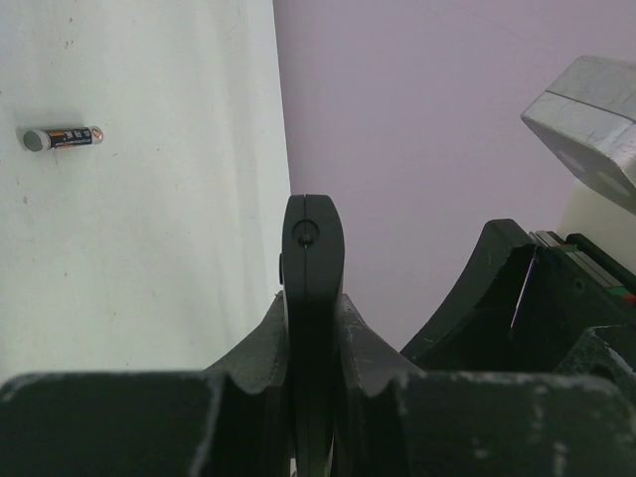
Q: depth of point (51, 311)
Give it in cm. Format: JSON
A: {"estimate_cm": 18.5}
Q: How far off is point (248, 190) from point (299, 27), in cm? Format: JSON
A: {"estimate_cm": 41.1}
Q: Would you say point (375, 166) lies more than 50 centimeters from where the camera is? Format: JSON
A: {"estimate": true}
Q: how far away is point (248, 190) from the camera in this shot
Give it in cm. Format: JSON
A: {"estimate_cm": 46.7}
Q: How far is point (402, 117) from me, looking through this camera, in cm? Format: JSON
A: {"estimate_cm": 69.7}
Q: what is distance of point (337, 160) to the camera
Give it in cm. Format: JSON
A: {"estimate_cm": 72.6}
